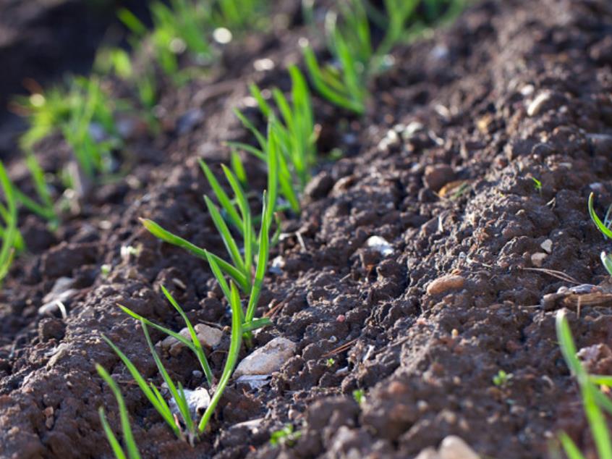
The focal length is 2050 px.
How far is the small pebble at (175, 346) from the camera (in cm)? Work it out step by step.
Edge pixels: (156, 344), (223, 335)
True size: about 4.4 cm
Size in the image = sqrt((223 - 156)^2 + (344 - 335)^2) = 68 px
Distance from the camera = focal length * true size / size in the image = 2050 * 4.4 / 68 = 132.6 cm
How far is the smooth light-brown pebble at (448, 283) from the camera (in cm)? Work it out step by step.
Edge pixels: (426, 290), (465, 278)
True size: about 2.6 cm
Size in the image = sqrt((465 - 426)^2 + (290 - 278)^2) = 41 px
Distance from the camera = focal length * true size / size in the image = 2050 * 2.6 / 41 = 130.0 cm
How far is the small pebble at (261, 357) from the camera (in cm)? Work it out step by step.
Edge pixels: (235, 377), (293, 342)
True size: about 4.3 cm
Size in the image = sqrt((293 - 235)^2 + (377 - 342)^2) = 68 px
Distance from the camera = focal length * true size / size in the image = 2050 * 4.3 / 68 = 129.6 cm
